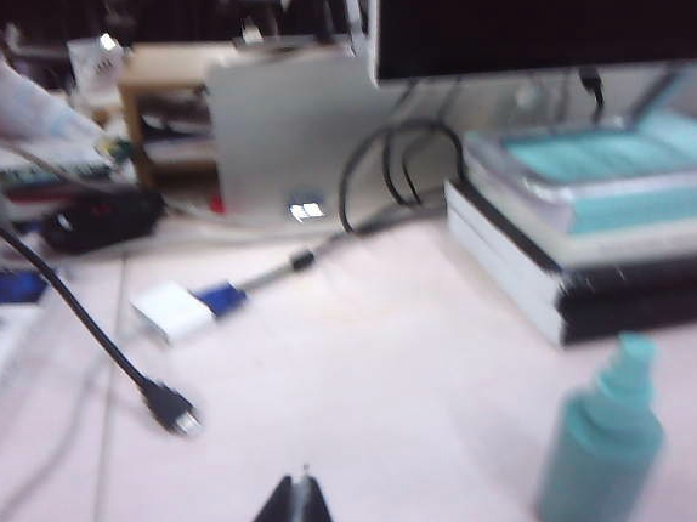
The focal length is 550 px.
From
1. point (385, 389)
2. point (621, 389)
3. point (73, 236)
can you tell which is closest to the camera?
point (621, 389)

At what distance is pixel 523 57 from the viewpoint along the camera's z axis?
0.406 metres

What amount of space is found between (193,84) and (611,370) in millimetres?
475

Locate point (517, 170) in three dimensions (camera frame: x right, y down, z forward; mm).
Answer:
(139, -74, 455)

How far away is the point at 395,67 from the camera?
38.4 centimetres

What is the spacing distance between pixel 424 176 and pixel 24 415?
0.427 meters

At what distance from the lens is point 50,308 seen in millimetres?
442

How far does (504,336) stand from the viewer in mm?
429

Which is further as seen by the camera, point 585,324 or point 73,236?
point 73,236

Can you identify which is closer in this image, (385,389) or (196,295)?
(385,389)

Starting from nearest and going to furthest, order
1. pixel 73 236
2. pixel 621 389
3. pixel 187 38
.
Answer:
pixel 621 389
pixel 73 236
pixel 187 38

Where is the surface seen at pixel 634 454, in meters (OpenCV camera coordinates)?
(0.126, 0.085, 0.241)

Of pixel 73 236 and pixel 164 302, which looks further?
pixel 73 236

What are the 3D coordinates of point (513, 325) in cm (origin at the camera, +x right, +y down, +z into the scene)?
(13.2, 5.2, 44.2)

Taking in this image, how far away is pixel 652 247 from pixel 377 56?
26.0 centimetres

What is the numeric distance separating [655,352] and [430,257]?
0.306 meters

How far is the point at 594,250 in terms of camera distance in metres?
0.421

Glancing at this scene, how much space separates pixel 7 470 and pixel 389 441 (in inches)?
8.78

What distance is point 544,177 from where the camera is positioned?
440 millimetres

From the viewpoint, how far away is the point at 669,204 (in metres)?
0.426

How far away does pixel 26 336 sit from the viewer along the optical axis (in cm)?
39.7

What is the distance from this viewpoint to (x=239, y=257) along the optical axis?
1.749 feet

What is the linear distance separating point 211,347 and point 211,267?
12.0cm
